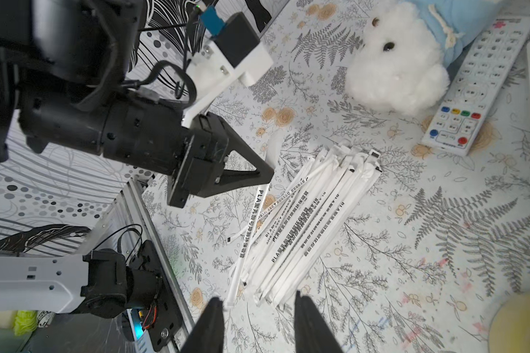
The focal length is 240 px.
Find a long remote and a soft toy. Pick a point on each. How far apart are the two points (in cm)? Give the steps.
Long remote: pixel (472, 93), depth ≈ 30.1 cm
Soft toy: pixel (419, 31), depth ≈ 28.7 cm
Offset in the image plane ≈ 9.8 cm
Depth offset = 30.1 − 28.7 = 1.4 cm
Distance = √(offset in the image plane² + depth offset²) = √(9.8² + 1.4²) = 9.9 cm
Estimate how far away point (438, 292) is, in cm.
26.8
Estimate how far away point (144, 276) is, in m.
0.45
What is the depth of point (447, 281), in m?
0.27
